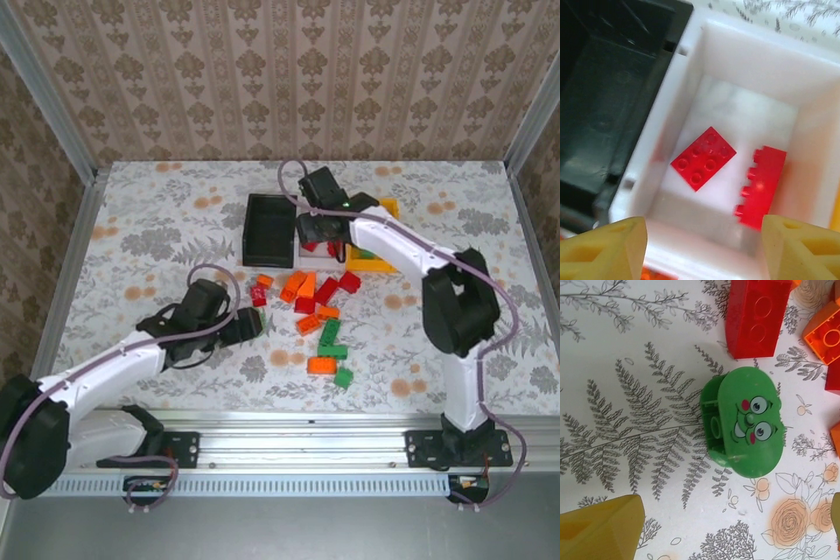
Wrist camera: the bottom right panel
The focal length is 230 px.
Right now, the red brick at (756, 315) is 109 millimetres from the gripper tips.
